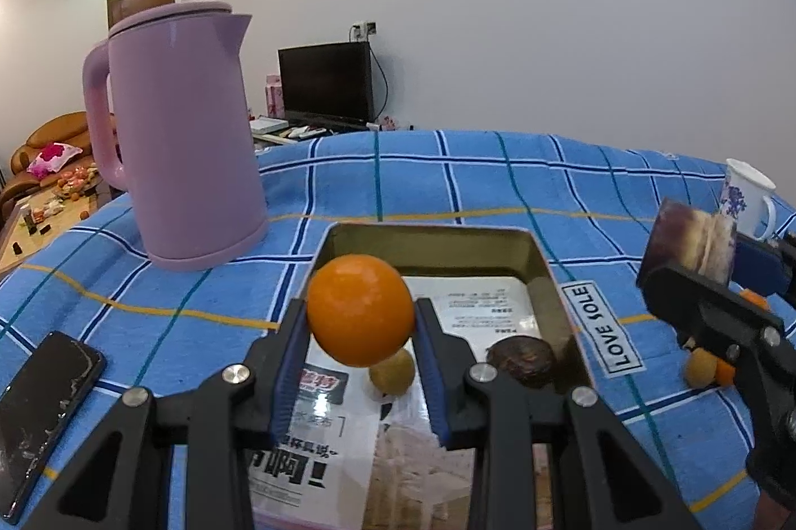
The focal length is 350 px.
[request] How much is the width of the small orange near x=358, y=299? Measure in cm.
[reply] 3.4 cm
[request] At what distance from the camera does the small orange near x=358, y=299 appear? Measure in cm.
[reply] 10.3 cm
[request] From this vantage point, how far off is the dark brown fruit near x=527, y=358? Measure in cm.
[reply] 15.4 cm
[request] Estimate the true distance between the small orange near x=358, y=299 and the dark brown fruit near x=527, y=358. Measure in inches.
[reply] 4.4 in
